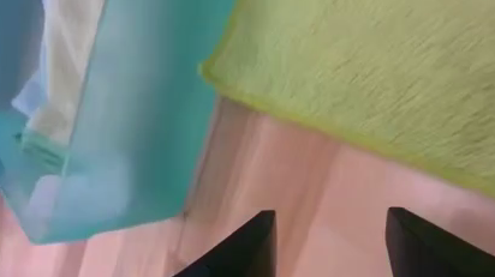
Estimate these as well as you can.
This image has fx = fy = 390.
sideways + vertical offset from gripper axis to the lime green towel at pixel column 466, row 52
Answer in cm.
right 4.7; up 4.5
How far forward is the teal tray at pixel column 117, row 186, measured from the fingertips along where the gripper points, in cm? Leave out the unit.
6.5
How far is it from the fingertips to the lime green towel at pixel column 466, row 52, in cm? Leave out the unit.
7.4
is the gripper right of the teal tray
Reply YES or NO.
YES
